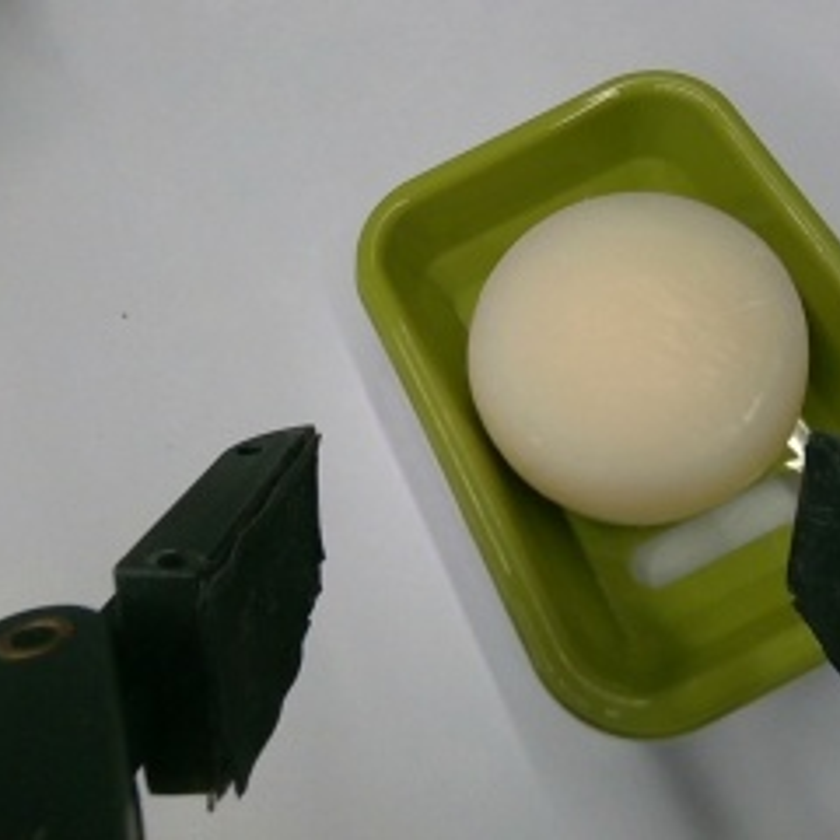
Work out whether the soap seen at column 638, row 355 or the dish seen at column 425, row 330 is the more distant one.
Farther: the dish

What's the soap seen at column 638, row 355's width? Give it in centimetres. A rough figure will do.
Around 7 cm across.

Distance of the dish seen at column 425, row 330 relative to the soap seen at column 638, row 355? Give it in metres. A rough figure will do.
Roughly 0.05 m in a straight line.

